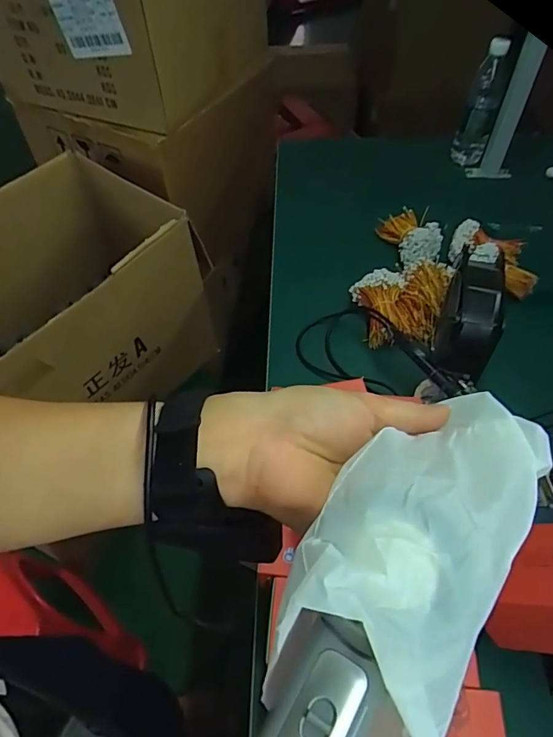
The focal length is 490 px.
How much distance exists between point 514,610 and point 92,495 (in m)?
0.366

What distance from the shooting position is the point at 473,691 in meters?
0.410

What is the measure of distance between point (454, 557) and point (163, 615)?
1.265 m

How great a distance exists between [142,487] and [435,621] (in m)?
0.139

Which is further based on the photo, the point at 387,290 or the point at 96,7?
the point at 96,7

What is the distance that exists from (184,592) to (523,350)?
0.990 m

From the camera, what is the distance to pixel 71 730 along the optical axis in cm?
30.3

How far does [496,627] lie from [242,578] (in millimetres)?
890

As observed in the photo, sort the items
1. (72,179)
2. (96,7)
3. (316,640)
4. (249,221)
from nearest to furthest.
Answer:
1. (316,640)
2. (96,7)
3. (72,179)
4. (249,221)

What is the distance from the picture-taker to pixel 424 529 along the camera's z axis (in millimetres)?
170

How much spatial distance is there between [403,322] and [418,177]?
64.3 centimetres

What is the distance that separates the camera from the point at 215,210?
2022 millimetres

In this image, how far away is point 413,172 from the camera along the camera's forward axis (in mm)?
1222

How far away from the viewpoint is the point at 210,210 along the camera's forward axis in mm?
2047

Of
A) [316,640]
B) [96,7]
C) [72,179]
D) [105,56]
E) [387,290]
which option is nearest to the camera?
[316,640]

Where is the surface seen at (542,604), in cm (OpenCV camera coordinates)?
(21.4, 19.0, 39.2)

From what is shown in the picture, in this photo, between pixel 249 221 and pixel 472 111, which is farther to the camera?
pixel 249 221

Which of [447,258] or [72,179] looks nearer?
[447,258]

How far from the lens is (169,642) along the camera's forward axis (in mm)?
1243

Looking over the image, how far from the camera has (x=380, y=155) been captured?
126.4cm

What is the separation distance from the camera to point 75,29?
89.6 centimetres

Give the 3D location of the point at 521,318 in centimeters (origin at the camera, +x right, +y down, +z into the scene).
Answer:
(37.7, -7.7, 74.7)

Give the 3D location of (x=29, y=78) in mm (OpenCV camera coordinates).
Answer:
(-523, -613, 1027)
